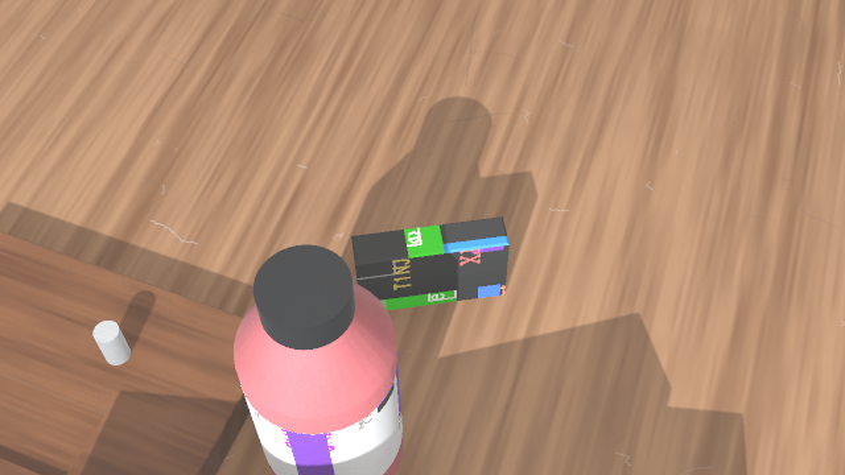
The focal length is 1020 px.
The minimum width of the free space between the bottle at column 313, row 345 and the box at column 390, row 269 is 3.4 centimeters.
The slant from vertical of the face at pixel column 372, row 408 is 1 degree.
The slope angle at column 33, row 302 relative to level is 0 degrees.
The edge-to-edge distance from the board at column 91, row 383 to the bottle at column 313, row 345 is 1.1 centimeters.
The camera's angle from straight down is 35 degrees.
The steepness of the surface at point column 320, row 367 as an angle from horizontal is 59 degrees.
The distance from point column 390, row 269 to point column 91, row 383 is 12.6 centimeters.
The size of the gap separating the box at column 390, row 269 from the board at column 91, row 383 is 3.6 centimeters.
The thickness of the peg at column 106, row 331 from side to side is 1.0 centimeters.
